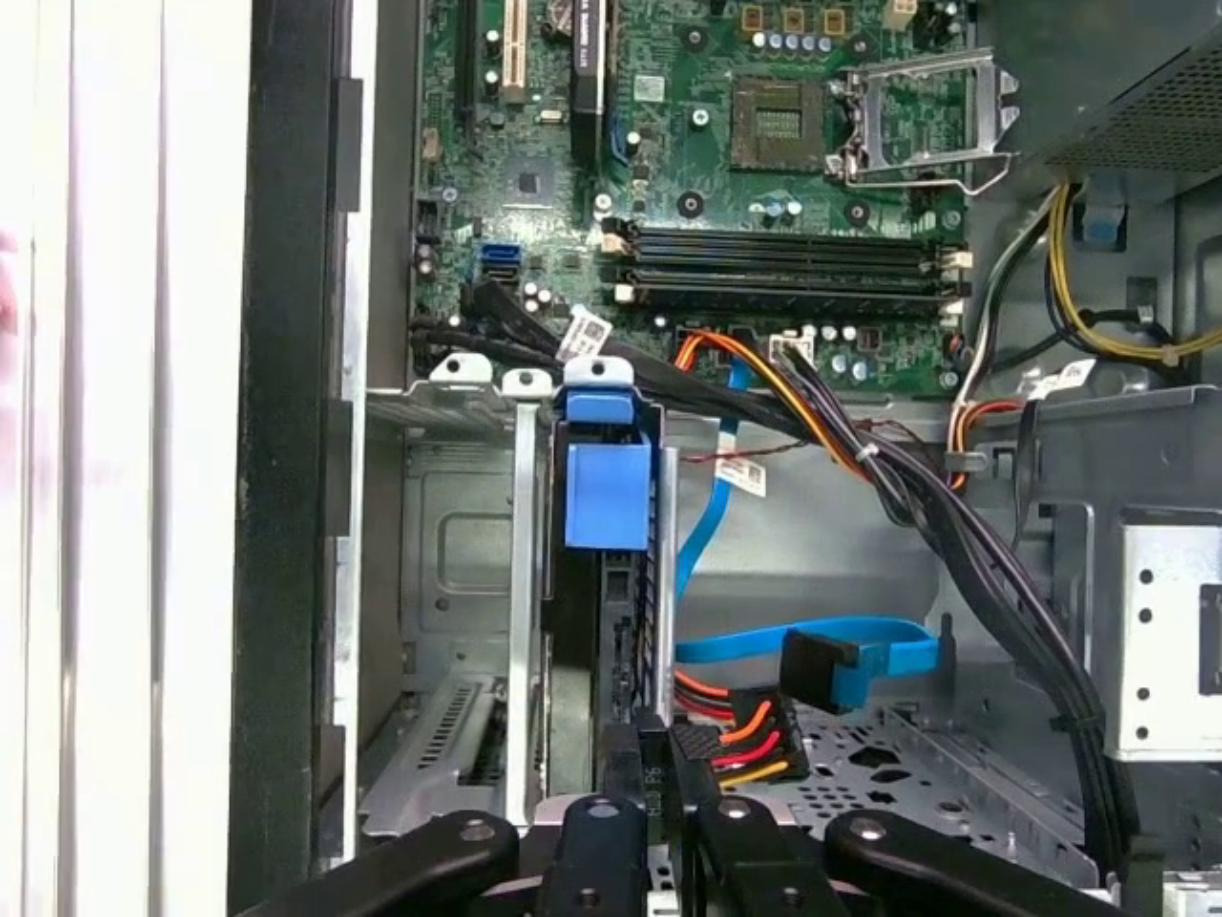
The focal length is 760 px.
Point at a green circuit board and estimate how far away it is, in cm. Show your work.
Pixel: (694, 77)
Edge pixels: (420, 183), (962, 200)
Apparent size = sqrt((962 - 420)^2 + (200 - 183)^2) = 542 px
Real size ≈ 24.3 cm
Distance from the camera = focal length * real size / apparent size = 760 * 24.3 / 542 = 34.1 cm
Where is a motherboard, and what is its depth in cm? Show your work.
Pixel: (669, 167)
Edge pixels: (421, 177), (967, 200)
Apparent size = sqrt((967 - 421)^2 + (200 - 177)^2) = 546 px
Real size ≈ 24.4 cm
Distance from the camera = focal length * real size / apparent size = 760 * 24.4 / 546 = 34.0 cm
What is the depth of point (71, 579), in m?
0.341
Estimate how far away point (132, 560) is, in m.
0.343
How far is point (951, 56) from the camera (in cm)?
32.5
